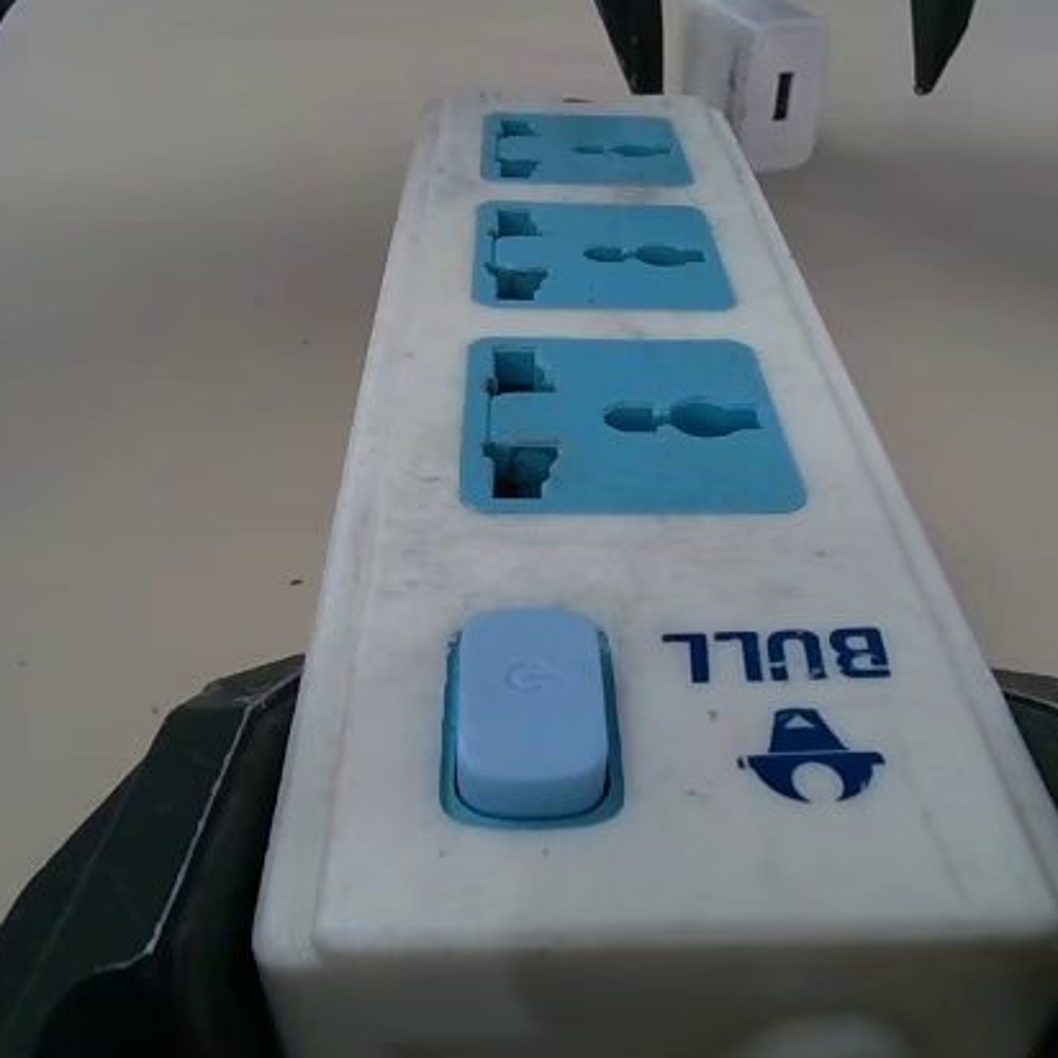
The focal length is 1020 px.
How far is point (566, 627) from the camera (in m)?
0.073
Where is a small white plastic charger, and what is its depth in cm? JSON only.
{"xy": [753, 52], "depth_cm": 23.2}
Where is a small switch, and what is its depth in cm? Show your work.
Pixel: (530, 704)
Edges: (455, 713), (607, 713)
Span in the image = 607 - 455 = 152 px
True span: about 1.0 cm
Depth = focal length * true span / span in the image = 1020 * 1.0 / 152 = 6.7 cm
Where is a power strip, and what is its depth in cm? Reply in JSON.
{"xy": [668, 823], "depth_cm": 6.6}
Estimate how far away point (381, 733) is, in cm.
7.1
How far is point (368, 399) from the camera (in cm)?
10.3
